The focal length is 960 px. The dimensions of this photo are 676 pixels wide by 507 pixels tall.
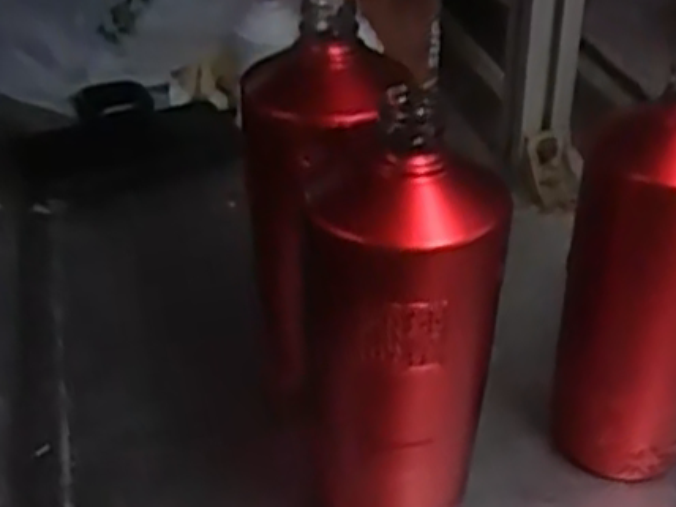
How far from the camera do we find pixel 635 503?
48.2cm

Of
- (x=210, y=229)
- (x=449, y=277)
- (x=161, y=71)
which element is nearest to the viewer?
(x=449, y=277)

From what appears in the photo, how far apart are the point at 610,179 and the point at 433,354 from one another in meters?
0.123

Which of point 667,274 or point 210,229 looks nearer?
point 667,274

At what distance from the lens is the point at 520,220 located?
0.742 meters

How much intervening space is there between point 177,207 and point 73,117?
0.145 m

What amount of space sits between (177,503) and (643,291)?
254 millimetres

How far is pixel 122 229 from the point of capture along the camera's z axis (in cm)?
72.7

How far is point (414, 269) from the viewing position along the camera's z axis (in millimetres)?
364

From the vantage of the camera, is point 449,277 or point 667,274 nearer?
point 449,277

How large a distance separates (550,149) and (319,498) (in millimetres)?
389

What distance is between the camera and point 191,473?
0.512 meters

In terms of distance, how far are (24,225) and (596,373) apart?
43.9 cm

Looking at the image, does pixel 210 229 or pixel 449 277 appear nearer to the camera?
pixel 449 277

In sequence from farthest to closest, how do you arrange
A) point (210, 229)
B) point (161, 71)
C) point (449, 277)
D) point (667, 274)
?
point (161, 71) → point (210, 229) → point (667, 274) → point (449, 277)

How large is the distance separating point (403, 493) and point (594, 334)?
12.1 cm

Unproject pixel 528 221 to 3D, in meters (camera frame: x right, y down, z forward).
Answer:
(0.149, -0.024, 0.740)

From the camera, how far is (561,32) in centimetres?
75.0

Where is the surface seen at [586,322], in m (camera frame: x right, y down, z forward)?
(0.123, 0.034, 0.463)

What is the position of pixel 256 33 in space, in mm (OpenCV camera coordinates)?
(-65, -179, 810)

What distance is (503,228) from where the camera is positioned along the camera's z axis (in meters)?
0.373

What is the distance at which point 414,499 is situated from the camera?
43.4cm

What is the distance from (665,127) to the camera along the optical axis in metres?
0.416
